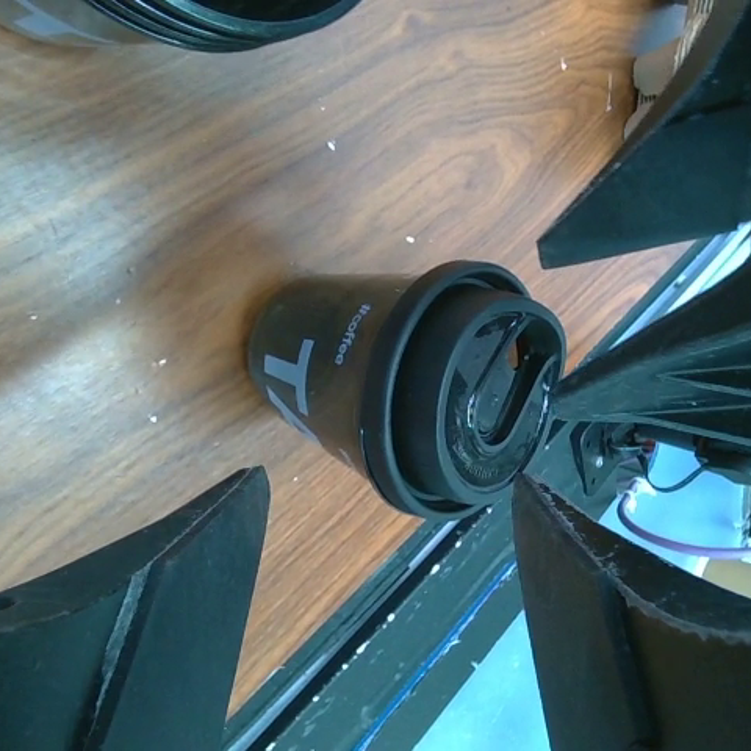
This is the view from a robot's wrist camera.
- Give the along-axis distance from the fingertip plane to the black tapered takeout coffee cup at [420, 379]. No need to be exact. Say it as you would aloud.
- Four centimetres
